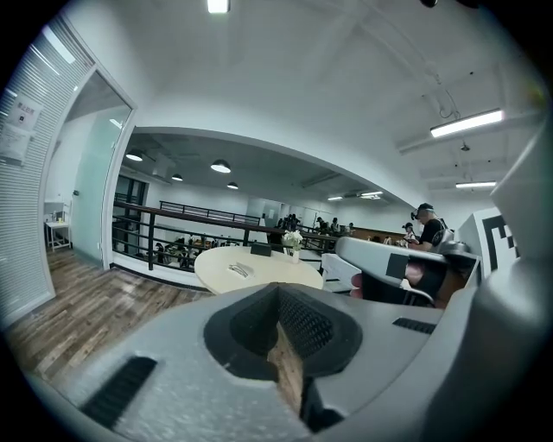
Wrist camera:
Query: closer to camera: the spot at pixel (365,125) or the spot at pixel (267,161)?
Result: spot at pixel (365,125)
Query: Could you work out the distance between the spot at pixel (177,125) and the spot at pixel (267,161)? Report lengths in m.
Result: 4.16
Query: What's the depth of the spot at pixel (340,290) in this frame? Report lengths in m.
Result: 1.89
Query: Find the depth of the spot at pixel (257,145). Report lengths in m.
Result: 1.70
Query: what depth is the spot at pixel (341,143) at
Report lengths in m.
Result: 1.89
